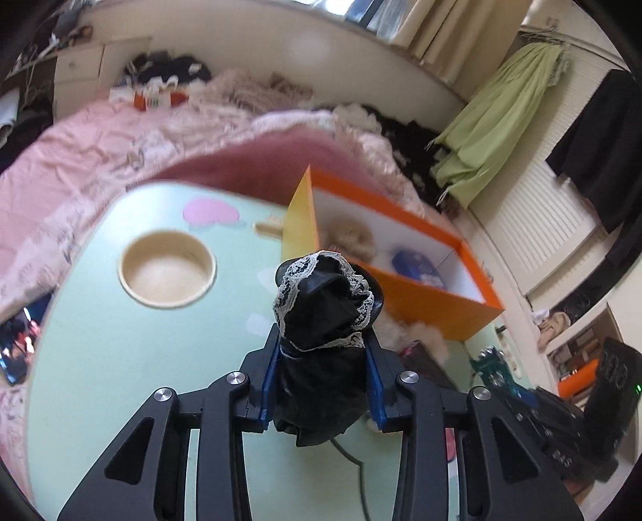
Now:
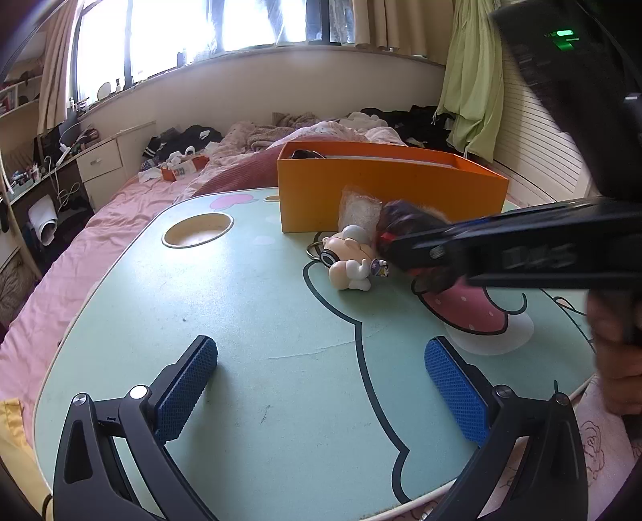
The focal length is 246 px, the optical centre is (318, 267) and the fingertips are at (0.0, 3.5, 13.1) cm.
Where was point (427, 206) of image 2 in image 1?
[428, 323]
